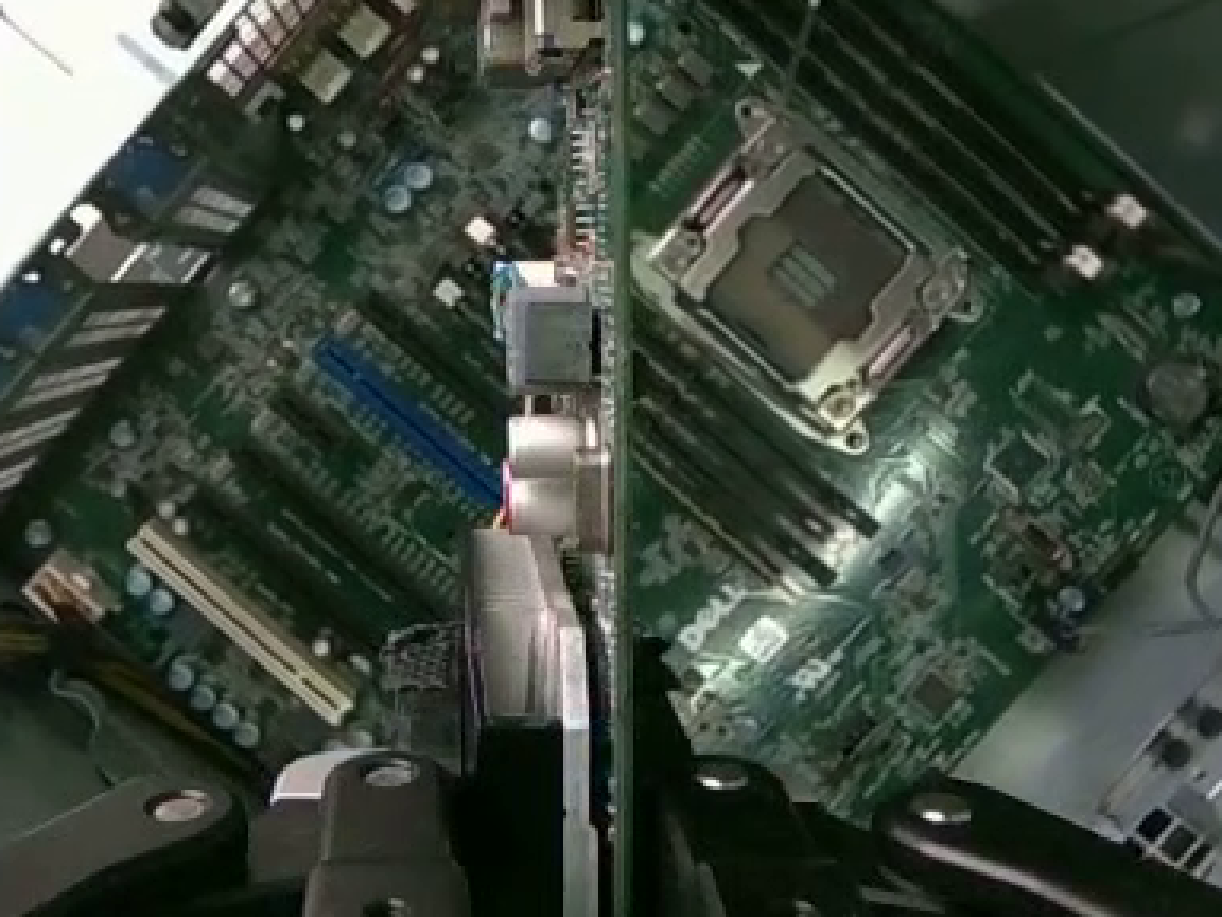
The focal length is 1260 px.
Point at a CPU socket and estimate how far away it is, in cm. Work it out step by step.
Location: (803, 272)
Edge pixels: (707, 189), (906, 358)
Size in the image = sqrt((906 - 707)^2 + (358 - 189)^2) = 261 px
Real size ≈ 8.2 cm
Distance from the camera = focal length * real size / size in the image = 1260 * 8.2 / 261 = 39.6 cm
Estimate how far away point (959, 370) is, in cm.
39.6
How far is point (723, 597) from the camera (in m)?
0.398
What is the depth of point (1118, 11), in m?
0.324
